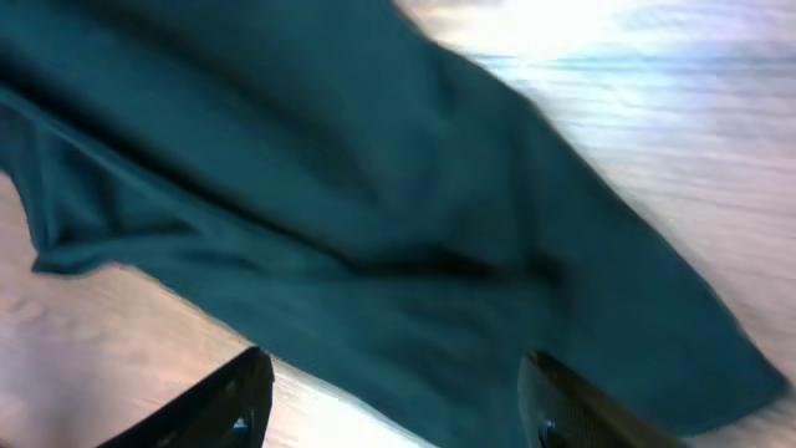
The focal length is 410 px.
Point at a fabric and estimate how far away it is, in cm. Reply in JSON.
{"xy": [261, 149], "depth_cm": 23.0}
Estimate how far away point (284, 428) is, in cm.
27.6
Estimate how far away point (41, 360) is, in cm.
36.0
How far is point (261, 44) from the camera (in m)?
0.222
